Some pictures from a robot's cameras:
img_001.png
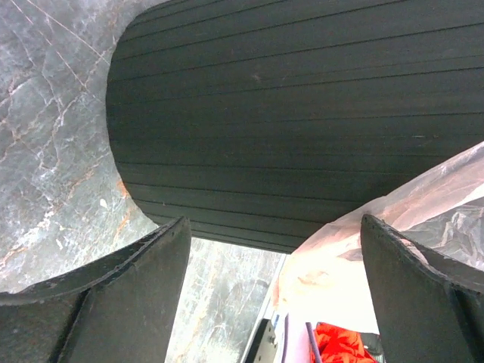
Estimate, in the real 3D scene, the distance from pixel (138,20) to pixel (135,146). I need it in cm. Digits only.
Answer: 8.2
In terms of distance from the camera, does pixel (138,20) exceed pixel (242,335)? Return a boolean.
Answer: False
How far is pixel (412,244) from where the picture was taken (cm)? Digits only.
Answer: 10.0
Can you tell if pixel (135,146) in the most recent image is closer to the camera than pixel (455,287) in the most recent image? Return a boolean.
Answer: False
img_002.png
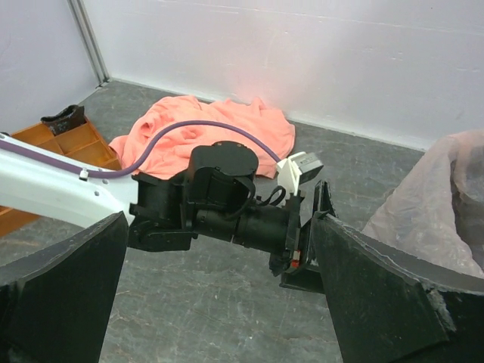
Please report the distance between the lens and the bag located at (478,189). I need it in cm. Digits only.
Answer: 31.6
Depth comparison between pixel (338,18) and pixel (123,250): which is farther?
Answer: pixel (338,18)
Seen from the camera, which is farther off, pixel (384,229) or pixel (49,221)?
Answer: pixel (49,221)
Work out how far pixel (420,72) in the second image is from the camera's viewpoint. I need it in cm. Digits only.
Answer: 64.2
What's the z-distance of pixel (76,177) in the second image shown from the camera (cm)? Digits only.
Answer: 30.8
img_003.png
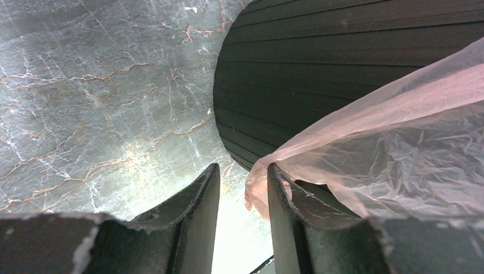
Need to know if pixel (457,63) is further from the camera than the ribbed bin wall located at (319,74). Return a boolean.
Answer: False
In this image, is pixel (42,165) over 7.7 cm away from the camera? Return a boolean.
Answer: True
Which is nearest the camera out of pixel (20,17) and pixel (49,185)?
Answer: pixel (20,17)
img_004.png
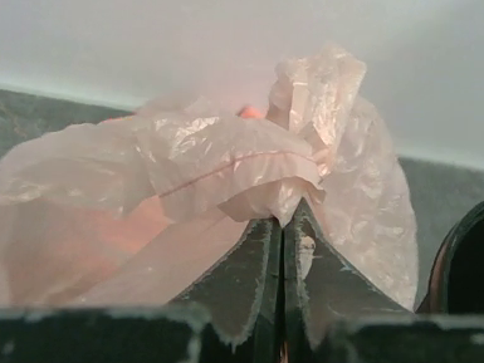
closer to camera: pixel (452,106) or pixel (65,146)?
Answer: pixel (65,146)
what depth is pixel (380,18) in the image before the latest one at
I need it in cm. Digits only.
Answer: 10.2
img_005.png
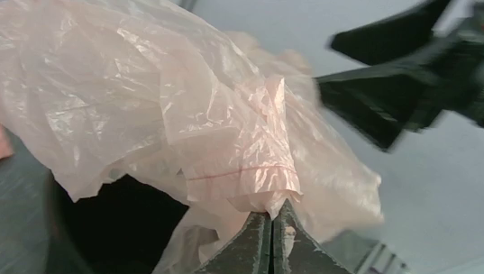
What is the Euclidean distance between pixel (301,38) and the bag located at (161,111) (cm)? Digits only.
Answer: 72.5
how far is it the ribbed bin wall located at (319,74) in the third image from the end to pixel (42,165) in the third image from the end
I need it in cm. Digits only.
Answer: 15.5
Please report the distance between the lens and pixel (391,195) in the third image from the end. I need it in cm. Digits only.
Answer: 9.9
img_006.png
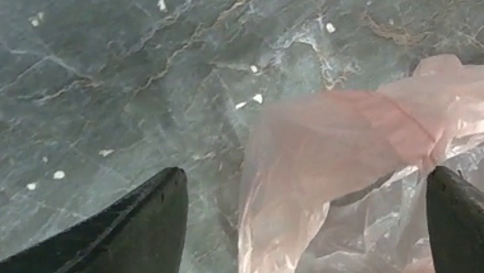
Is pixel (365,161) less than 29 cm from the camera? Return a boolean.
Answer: True
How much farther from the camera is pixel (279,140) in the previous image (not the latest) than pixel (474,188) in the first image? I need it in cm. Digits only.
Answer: 4.0
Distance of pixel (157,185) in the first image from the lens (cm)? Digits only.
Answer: 19.8
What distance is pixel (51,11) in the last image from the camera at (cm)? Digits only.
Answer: 13.7
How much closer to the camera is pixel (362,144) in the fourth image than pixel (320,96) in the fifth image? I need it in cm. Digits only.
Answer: 10.3
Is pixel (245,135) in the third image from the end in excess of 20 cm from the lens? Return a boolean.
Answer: False
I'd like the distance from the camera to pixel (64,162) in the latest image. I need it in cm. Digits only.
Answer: 15.9
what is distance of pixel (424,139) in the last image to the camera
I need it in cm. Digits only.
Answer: 15.2
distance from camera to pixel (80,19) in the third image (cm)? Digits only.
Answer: 12.9
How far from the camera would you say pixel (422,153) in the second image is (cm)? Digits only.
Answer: 71.1
